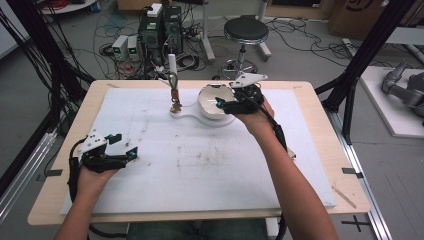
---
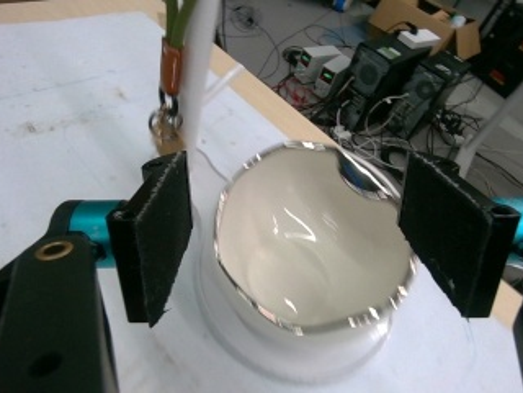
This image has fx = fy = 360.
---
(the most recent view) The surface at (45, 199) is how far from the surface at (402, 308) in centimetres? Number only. 31.6
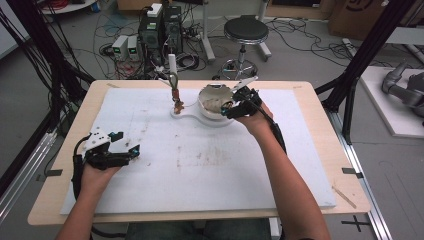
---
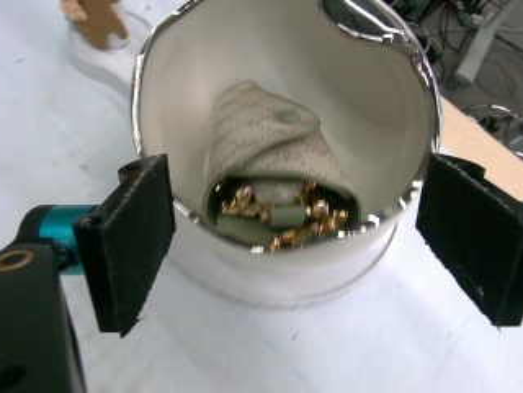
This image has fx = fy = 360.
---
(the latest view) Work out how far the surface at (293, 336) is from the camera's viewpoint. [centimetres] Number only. 19.0
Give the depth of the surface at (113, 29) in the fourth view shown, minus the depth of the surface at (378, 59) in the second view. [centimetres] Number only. -117.1
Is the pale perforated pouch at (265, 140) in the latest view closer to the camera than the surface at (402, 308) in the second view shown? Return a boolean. True
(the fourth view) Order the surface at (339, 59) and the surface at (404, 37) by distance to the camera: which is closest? surface at (404, 37)
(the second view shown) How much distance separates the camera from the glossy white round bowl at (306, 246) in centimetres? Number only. 30.3
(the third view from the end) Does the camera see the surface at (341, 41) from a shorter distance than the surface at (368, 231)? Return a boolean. False
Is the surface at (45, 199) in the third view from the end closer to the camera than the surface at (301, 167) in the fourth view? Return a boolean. False
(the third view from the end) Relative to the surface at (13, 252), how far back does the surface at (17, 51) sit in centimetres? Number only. 14.7
